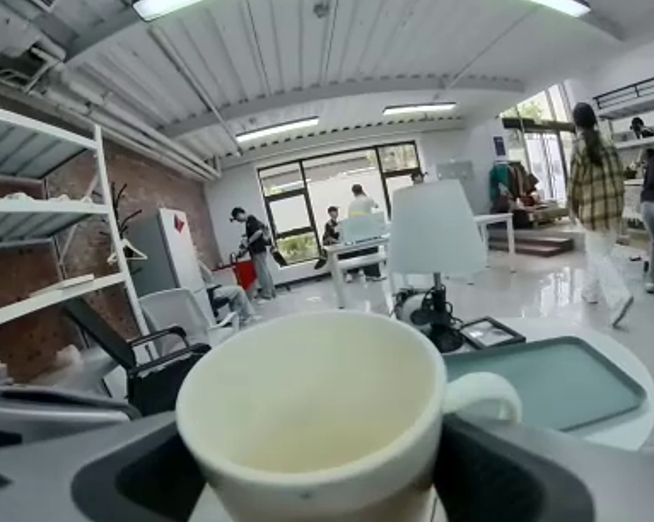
Find a cream cup. Give the pixel, then the depth in m. (315, 440), 0.12 meters
Distance from camera to point (463, 289): does it exceed 6 meters? nope
